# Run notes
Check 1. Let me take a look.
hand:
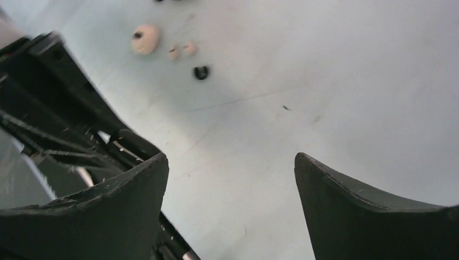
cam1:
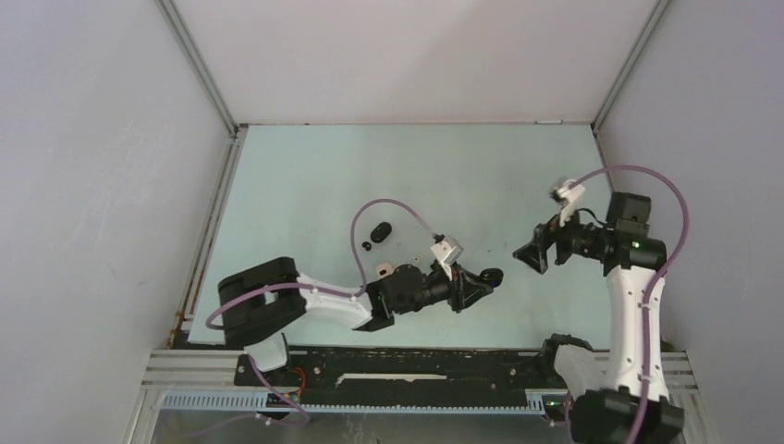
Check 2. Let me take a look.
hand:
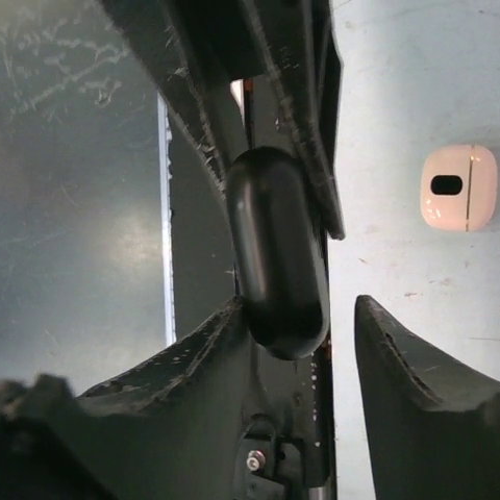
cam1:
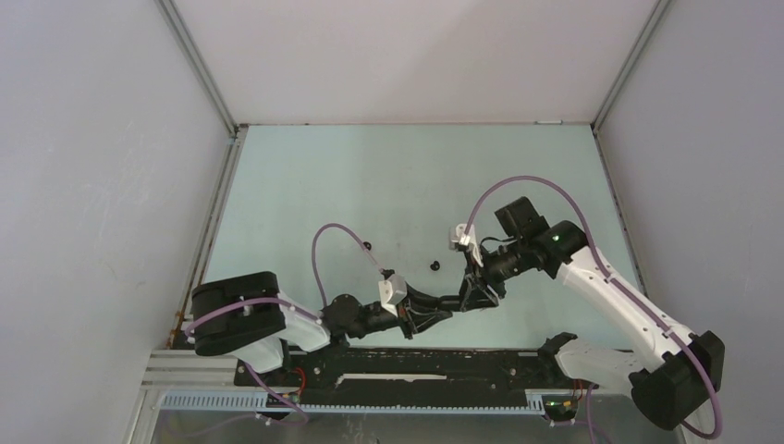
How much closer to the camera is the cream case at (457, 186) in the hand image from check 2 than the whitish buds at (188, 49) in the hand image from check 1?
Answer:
13.6 centimeters
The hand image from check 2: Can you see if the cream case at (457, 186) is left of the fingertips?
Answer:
No
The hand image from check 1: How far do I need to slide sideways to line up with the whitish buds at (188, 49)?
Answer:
Left: 7.4 centimeters
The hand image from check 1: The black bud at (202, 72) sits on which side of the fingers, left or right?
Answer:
Left
